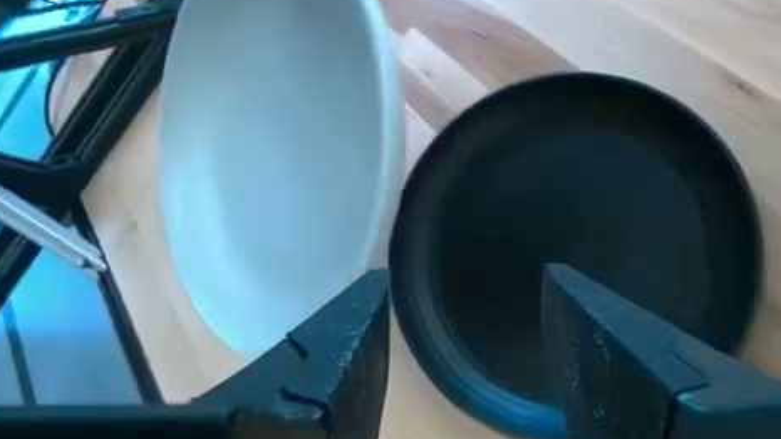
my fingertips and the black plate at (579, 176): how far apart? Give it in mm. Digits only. 215
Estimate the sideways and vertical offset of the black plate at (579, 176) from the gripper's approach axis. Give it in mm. right: 81, then down: 41
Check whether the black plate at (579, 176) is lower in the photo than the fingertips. no
